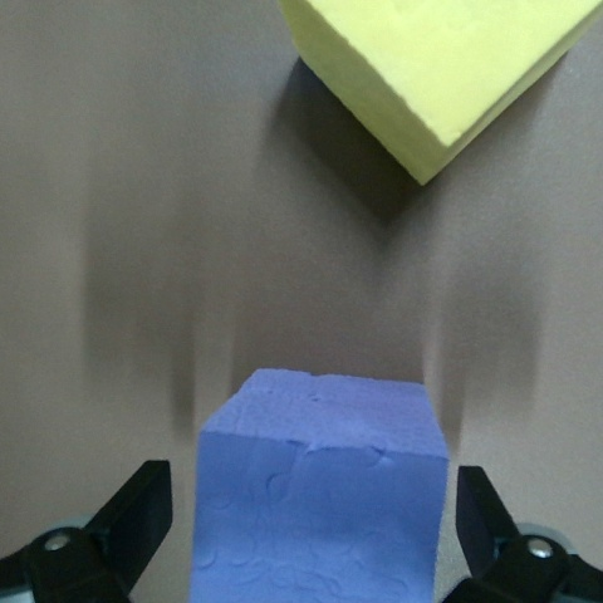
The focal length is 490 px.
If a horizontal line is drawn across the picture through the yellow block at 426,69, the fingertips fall below it.
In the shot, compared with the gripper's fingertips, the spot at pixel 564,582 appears lower.
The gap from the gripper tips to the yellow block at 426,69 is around 131 mm.
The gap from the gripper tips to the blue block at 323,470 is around 59 mm.
